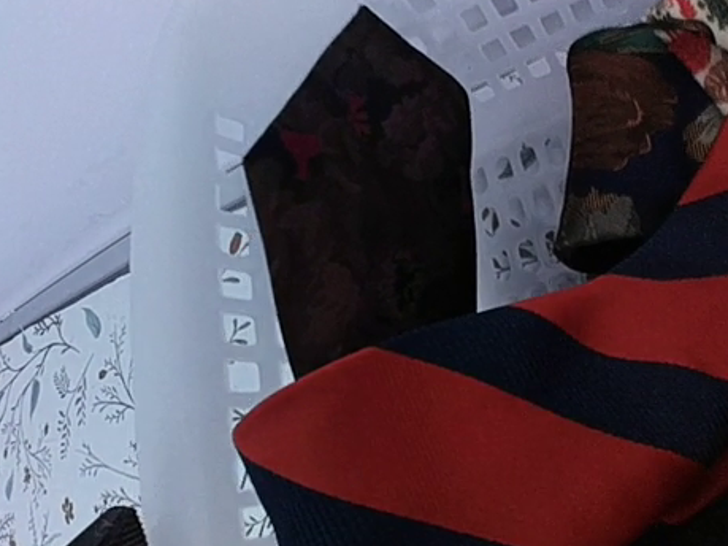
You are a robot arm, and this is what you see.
nearer item, the surface at column 682, row 110 vs the surface at column 70, row 96: The surface at column 682, row 110.
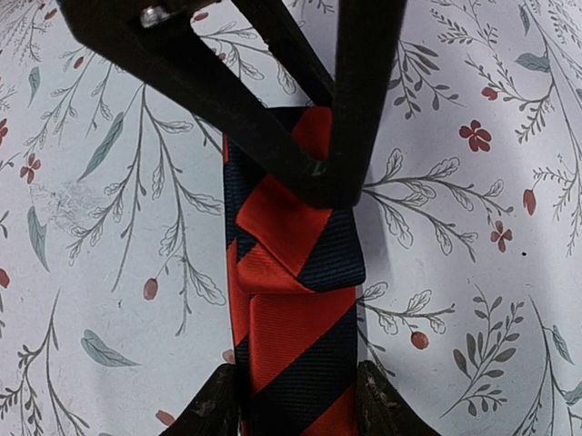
nearer item, the surface at column 397, row 398 vs the surface at column 42, row 218: The surface at column 397, row 398.
